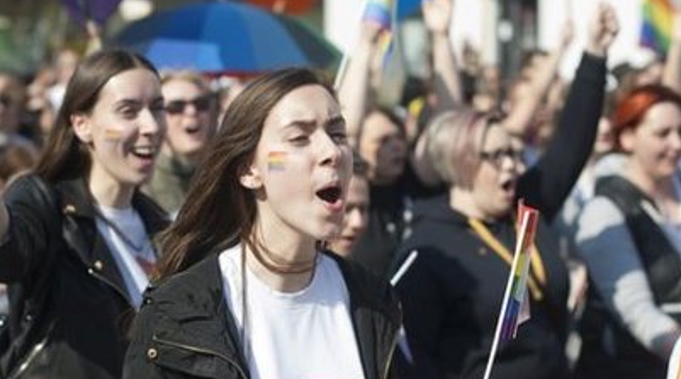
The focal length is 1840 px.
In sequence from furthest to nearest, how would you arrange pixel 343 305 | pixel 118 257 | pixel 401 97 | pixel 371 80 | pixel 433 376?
pixel 401 97
pixel 371 80
pixel 433 376
pixel 118 257
pixel 343 305

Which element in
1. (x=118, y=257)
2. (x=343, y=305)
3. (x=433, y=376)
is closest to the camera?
(x=343, y=305)

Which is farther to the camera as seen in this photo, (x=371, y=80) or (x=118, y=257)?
(x=371, y=80)

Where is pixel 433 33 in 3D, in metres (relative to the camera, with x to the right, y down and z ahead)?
(0.34, -0.57, 6.77)

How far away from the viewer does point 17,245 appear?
3951mm

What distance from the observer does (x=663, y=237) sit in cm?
576

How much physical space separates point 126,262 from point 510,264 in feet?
4.40

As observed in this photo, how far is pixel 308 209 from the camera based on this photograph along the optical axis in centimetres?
333

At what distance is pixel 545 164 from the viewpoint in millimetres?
5736

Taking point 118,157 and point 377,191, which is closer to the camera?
point 118,157

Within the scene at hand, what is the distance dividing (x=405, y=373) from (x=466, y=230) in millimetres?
467

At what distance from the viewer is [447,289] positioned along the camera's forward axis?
17.1 feet

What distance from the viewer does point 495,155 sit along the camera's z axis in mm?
5381

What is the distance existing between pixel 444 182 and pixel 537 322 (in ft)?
2.92

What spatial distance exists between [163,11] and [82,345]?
3.16 meters

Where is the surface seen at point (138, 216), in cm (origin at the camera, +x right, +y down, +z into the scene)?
(-49, 7, 446)

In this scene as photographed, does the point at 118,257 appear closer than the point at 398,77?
Yes

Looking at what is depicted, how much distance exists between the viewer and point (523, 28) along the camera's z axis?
31.2 metres

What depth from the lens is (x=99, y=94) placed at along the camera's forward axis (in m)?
4.35

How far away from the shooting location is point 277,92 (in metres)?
3.41

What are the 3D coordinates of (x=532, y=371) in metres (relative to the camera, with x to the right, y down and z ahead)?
(0.54, 0.51, 5.21)

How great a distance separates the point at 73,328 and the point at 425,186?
2.82m

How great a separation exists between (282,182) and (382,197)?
3.54 metres
